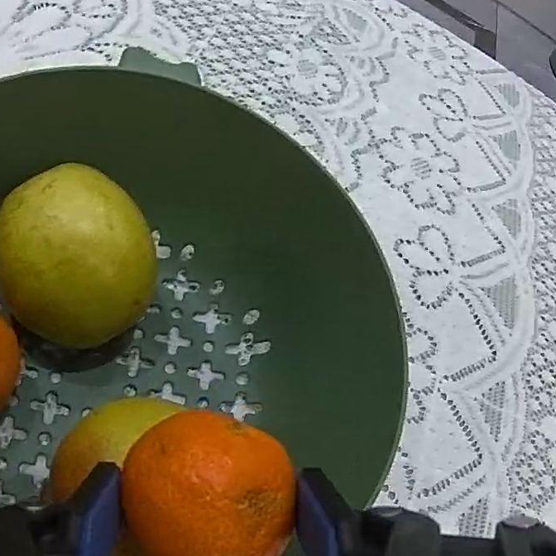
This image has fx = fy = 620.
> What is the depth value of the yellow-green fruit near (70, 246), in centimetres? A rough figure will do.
Approximately 21cm
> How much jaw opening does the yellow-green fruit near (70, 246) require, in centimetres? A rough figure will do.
Approximately 6cm
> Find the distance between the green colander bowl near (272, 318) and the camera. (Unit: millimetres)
Approximately 268mm
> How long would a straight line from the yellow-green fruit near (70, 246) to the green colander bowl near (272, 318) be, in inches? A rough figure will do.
Approximately 4in
